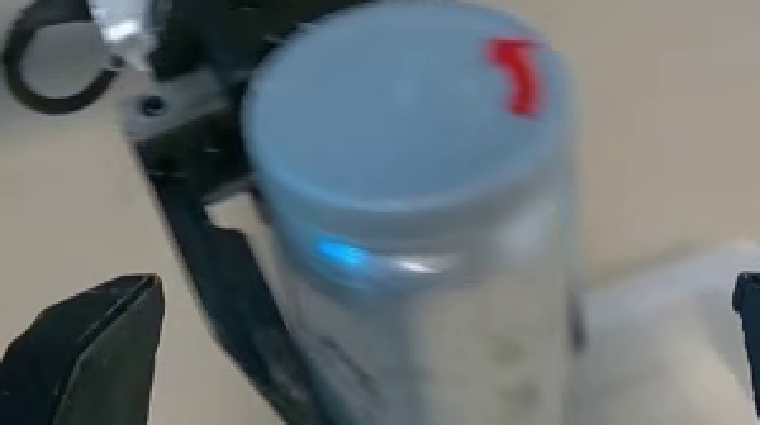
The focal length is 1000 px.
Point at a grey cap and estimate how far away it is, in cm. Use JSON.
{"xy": [404, 120], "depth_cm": 14.3}
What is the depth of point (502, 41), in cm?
15.0
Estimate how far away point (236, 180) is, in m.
0.21
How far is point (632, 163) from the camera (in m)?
0.39
